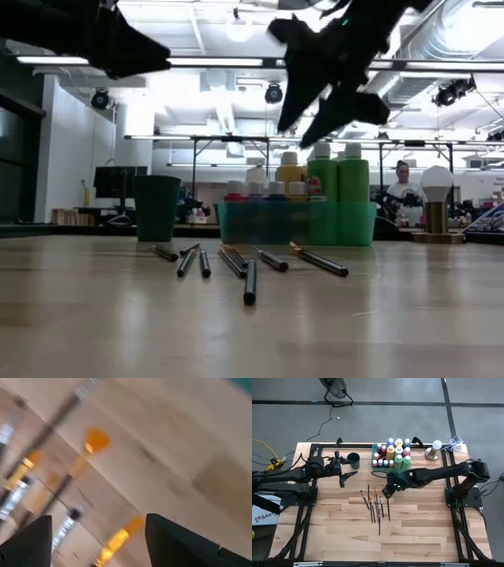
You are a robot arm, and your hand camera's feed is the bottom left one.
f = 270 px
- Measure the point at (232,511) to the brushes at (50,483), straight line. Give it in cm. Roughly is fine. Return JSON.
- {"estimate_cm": 15}
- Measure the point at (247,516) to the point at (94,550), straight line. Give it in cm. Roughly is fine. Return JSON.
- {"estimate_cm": 12}
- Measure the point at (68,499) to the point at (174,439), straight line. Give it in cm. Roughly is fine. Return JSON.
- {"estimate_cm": 11}
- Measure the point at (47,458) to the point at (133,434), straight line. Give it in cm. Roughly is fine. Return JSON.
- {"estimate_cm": 8}
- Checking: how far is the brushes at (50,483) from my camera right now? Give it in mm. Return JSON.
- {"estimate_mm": 239}
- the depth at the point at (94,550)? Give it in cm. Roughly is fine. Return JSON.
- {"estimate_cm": 23}
